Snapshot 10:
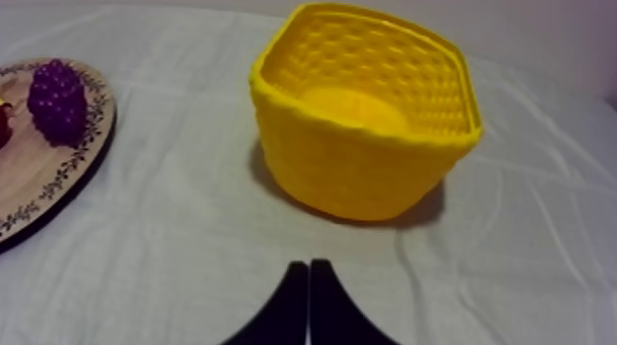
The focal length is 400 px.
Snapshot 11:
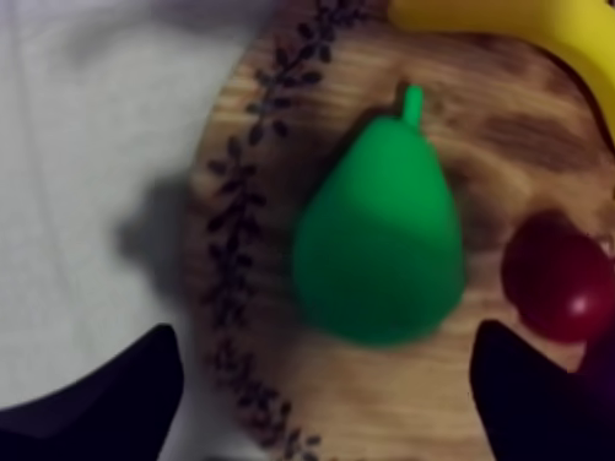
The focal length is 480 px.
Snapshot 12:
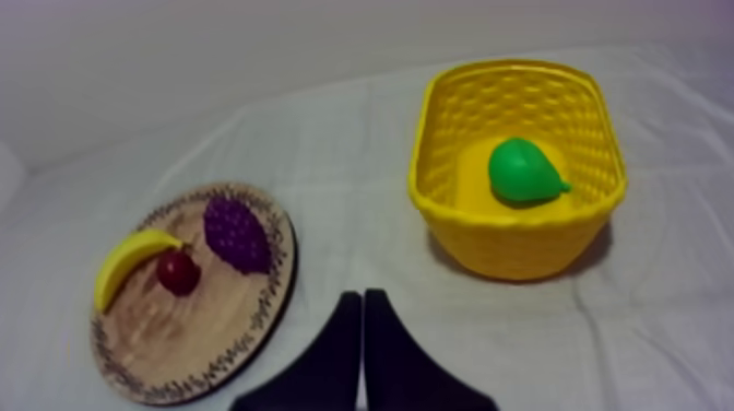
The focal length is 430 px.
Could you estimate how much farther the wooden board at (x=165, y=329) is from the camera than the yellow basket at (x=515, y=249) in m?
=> 0.105 meters
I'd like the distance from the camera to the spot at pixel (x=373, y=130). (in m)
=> 0.553 meters
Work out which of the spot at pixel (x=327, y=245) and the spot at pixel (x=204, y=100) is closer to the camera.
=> the spot at pixel (x=327, y=245)
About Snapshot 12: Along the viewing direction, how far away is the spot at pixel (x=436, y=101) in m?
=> 0.420 meters
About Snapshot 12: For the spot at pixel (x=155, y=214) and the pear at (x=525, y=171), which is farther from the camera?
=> the spot at pixel (x=155, y=214)
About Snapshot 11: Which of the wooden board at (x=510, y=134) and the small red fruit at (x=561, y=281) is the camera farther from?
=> the wooden board
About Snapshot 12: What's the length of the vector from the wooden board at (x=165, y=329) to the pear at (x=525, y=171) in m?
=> 0.424 meters
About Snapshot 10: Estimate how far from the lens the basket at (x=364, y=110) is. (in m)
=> 0.445 meters
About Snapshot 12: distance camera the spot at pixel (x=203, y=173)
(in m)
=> 0.586 meters
